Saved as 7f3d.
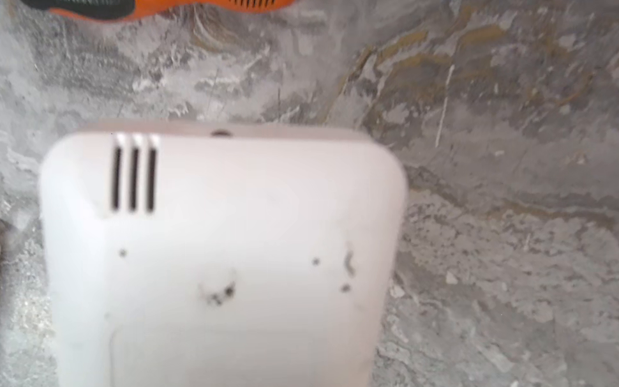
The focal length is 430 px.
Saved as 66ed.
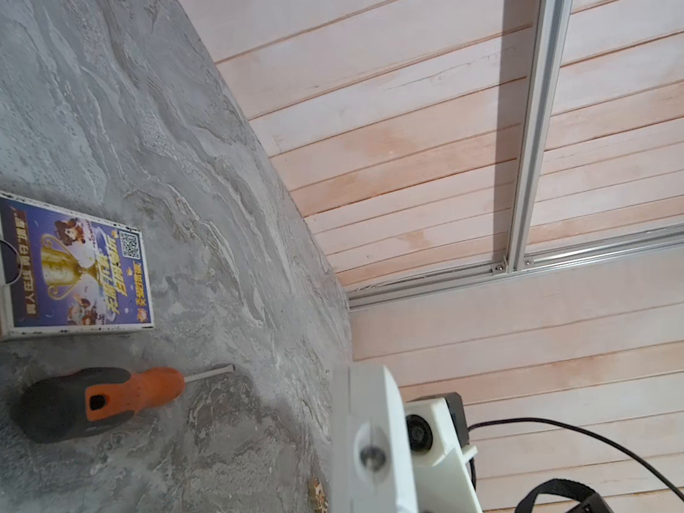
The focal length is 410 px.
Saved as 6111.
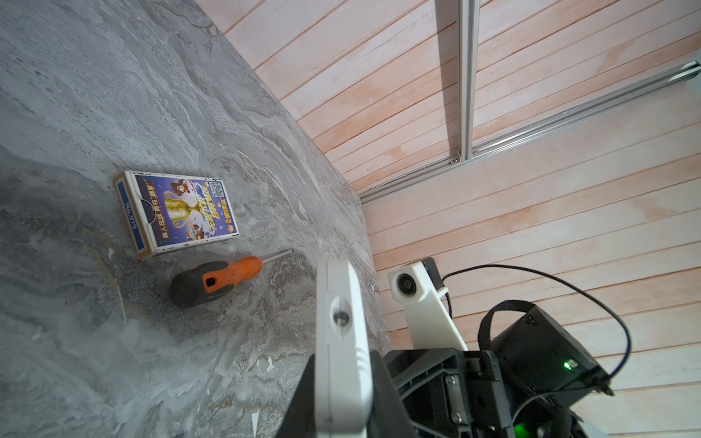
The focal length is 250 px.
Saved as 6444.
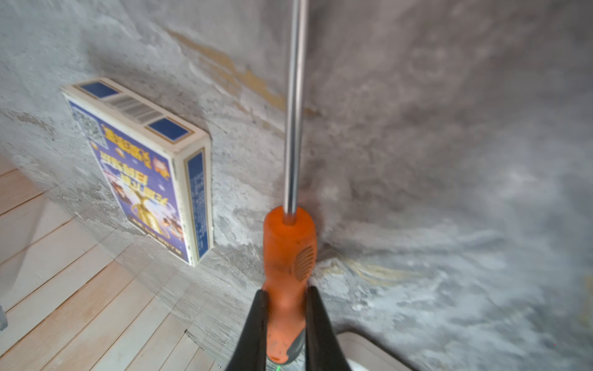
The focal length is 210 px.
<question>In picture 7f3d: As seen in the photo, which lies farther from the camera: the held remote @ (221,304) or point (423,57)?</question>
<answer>Point (423,57).</answer>
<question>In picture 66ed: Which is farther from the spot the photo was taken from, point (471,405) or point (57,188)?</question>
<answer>Point (471,405).</answer>
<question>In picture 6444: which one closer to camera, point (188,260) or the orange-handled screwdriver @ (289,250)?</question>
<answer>The orange-handled screwdriver @ (289,250).</answer>
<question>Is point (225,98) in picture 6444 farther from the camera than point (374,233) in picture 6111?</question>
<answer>No.</answer>
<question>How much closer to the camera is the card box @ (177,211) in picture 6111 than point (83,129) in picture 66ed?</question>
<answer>0.068 metres.</answer>
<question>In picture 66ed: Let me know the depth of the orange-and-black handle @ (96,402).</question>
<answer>0.196 metres.</answer>
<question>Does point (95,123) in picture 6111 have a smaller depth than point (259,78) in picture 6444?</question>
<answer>No.</answer>
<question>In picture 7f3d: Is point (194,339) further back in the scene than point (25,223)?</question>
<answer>No.</answer>
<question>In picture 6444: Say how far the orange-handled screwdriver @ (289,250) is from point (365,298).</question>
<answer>0.054 metres.</answer>
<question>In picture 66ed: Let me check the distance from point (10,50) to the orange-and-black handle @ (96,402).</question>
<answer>0.176 metres.</answer>
